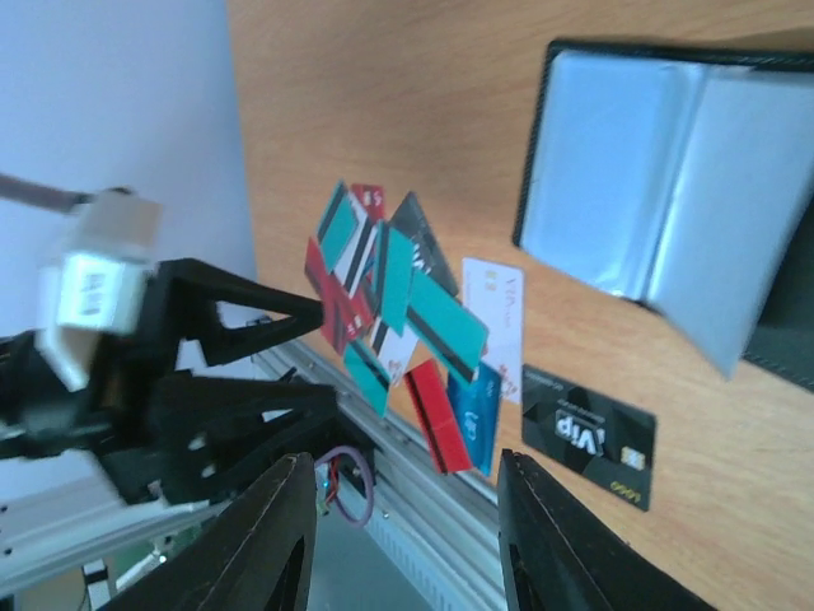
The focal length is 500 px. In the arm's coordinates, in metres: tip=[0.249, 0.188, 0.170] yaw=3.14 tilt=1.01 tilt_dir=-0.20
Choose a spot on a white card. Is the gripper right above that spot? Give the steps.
White card: at (492, 285)
Going straight down, the gripper lands at: (735, 347)
Gap right in the image ≈ -0.154 m
Gap up in the image ≈ -0.018 m (measured in the arm's xy plane; from this camera angle, the point appears above the landing spot)
Image right, in the arm's axes = (cos(yaw), sin(yaw)) = (cos(3.14), sin(3.14)) = (-1.000, 0.002)
Image up, in the arm's axes = (-sin(yaw), cos(yaw)) = (-0.002, -1.000)
Move = gap right × image right + gap up × image up = -0.154 × (-1.000, 0.002) + (-0.018) × (-0.002, -1.000) = (0.154, 0.018) m
New position = tip + move = (0.249, 0.188) + (0.154, 0.018) = (0.403, 0.206) m
Distance to move = √(0.154² + 0.018²) = 0.155 m
Lined up (within 0.02 m)? 0.155 ≥ 0.02, so no
